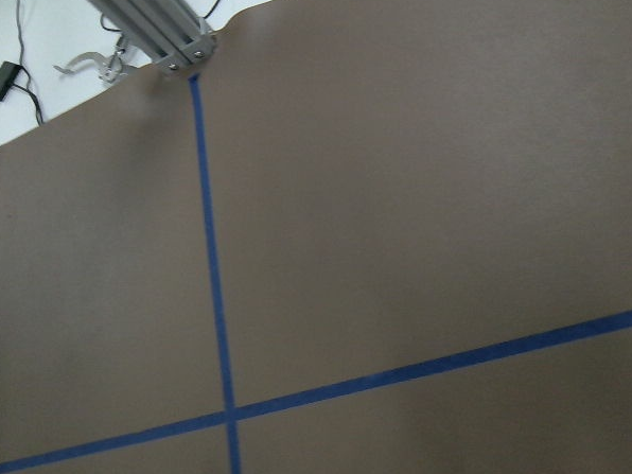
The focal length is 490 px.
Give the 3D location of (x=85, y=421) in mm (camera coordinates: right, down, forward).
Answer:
(-217, 174, 460)

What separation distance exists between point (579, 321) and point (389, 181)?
0.567 feet

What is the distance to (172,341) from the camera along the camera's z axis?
446 mm

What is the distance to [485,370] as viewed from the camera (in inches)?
13.35

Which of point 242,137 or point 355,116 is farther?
point 242,137

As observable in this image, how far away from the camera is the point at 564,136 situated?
361 millimetres

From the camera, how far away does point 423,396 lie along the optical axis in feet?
1.149

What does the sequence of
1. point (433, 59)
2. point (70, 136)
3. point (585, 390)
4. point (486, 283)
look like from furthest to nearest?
point (70, 136)
point (433, 59)
point (486, 283)
point (585, 390)

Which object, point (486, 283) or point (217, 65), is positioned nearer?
point (486, 283)

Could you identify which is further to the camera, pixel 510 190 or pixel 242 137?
pixel 242 137

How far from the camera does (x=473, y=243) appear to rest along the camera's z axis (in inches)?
14.39

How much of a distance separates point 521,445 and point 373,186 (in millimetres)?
218

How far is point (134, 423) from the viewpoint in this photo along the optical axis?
439mm

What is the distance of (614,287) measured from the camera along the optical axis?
0.323 metres

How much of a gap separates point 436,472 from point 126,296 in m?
0.323

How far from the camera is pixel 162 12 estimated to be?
47.6cm

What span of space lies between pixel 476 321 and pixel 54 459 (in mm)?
409

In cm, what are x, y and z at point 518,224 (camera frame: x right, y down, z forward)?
(14.7, -0.9, 35.7)

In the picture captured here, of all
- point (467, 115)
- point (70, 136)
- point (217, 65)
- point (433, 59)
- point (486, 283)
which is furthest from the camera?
point (70, 136)

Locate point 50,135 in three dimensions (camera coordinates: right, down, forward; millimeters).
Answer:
(-325, -125, 597)

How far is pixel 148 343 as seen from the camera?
0.456 m

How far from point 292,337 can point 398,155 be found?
0.175 meters

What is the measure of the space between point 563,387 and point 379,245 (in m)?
0.162
